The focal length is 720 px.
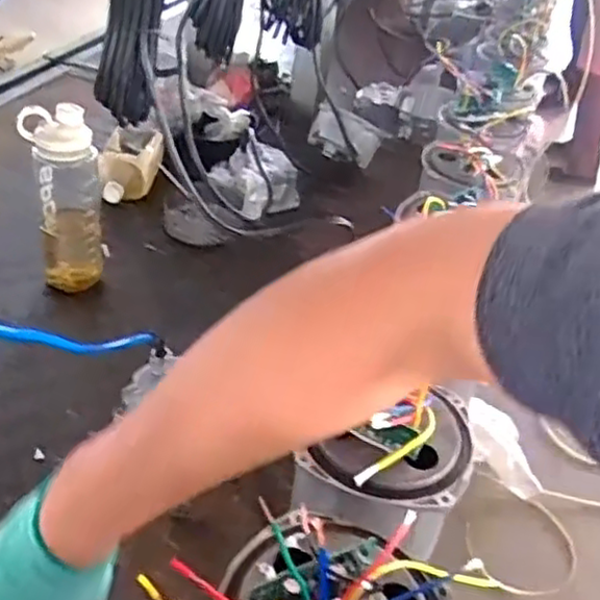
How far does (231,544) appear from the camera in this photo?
30.10 inches

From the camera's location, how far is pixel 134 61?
0.720 metres

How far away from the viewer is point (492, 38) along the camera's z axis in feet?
5.268

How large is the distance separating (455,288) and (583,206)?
7.0cm

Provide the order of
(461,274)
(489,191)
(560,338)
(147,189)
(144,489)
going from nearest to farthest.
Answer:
(560,338), (461,274), (144,489), (489,191), (147,189)

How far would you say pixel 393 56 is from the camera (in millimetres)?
1750

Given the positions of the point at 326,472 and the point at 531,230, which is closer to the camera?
the point at 531,230

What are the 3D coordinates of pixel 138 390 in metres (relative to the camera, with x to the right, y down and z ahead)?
(-0.178, 0.099, 0.786)

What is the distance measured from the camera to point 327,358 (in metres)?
0.372

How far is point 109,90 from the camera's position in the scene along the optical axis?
744mm

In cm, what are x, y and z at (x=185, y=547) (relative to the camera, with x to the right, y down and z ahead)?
(-11.8, 25.7, 74.7)

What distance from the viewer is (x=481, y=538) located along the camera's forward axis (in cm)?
179.4

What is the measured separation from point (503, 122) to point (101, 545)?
817 millimetres

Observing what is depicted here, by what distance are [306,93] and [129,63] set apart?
3.097ft

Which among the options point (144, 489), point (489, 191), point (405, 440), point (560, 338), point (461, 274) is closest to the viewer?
point (560, 338)

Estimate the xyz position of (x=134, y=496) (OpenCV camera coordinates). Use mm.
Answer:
(-96, 114, 418)

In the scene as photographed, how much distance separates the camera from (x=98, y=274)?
40.87 inches

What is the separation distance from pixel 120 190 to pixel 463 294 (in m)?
0.969

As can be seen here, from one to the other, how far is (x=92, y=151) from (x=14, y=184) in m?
0.434

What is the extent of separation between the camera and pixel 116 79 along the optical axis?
0.736 m

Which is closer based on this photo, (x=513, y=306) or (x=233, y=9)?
(x=513, y=306)

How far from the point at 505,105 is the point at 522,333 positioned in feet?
3.033

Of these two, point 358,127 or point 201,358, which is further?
point 358,127
